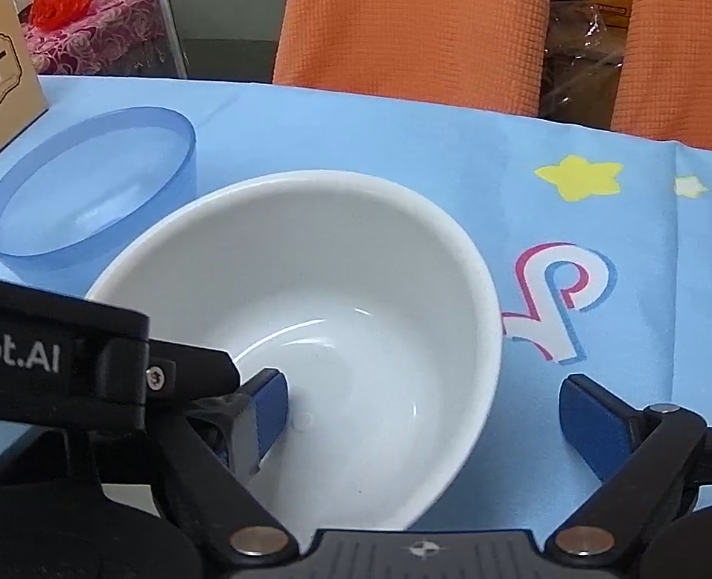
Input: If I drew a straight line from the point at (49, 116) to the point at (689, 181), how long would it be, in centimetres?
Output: 41.3 centimeters
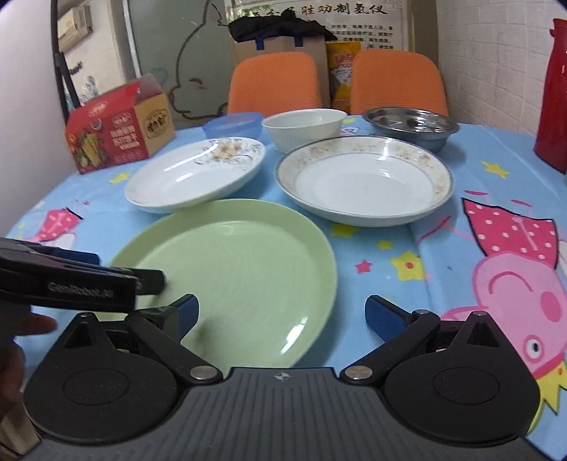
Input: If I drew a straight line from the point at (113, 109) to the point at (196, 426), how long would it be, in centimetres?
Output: 54.2 centimeters
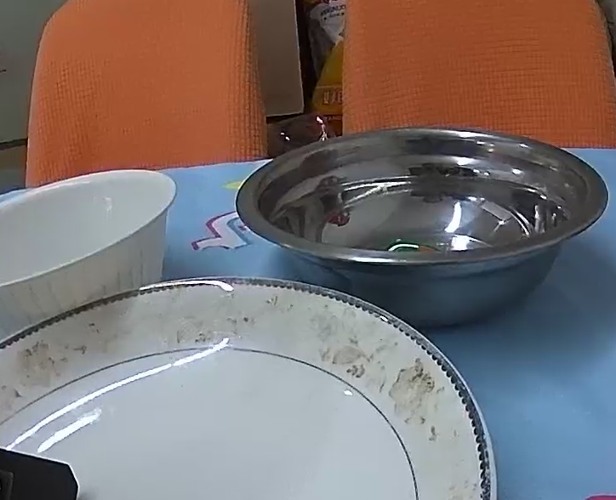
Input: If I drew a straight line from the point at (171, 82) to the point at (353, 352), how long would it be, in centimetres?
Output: 70.9 centimeters
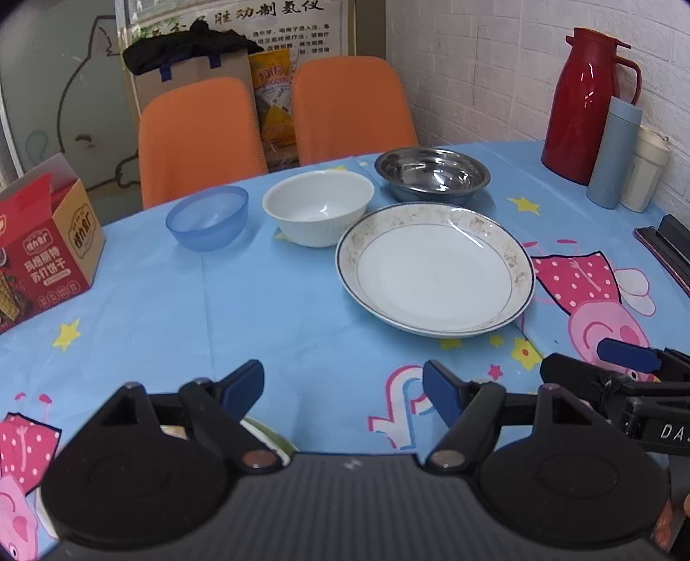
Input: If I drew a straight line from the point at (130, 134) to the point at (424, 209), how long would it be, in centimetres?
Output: 137.2 centimeters
